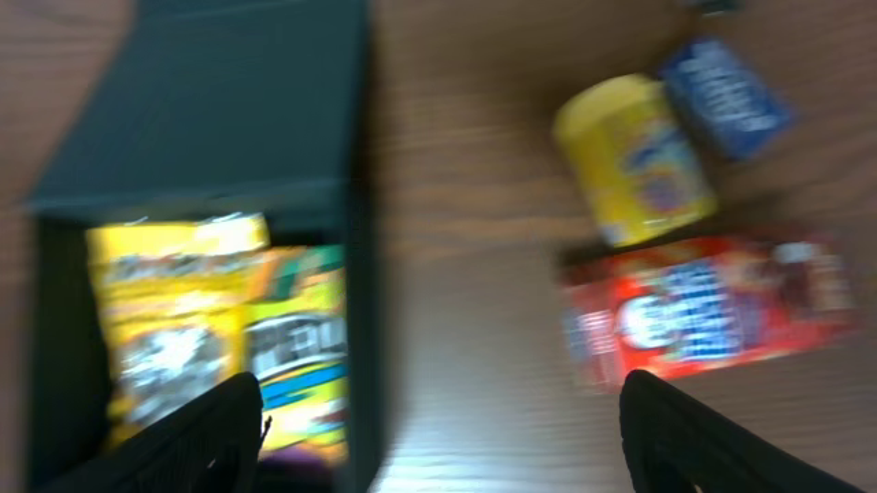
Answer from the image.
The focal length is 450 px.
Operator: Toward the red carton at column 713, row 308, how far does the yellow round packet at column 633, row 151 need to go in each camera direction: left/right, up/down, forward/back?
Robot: 44mm to the right, 89mm down, 2mm back.
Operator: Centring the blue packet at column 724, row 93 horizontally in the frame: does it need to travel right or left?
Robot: Left.
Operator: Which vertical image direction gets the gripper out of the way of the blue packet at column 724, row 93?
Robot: Down.
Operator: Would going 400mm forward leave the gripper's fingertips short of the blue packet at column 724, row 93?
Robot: No.
